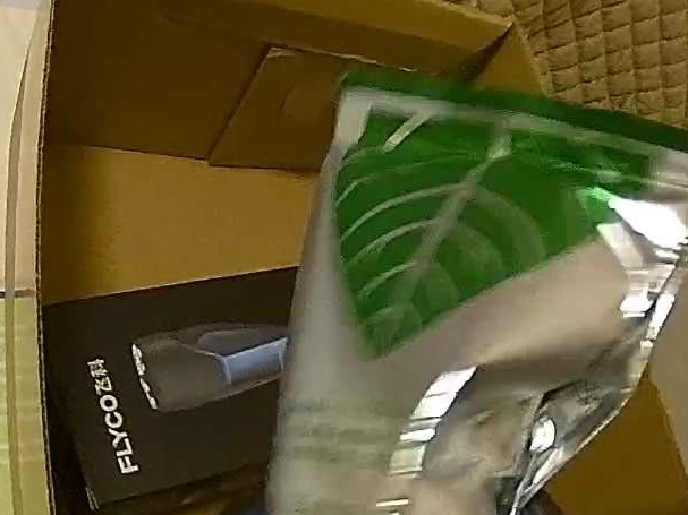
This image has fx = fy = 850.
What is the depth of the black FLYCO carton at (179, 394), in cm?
32.4
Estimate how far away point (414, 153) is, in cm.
12.8
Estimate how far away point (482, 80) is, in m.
0.399
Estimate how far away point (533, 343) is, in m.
0.126
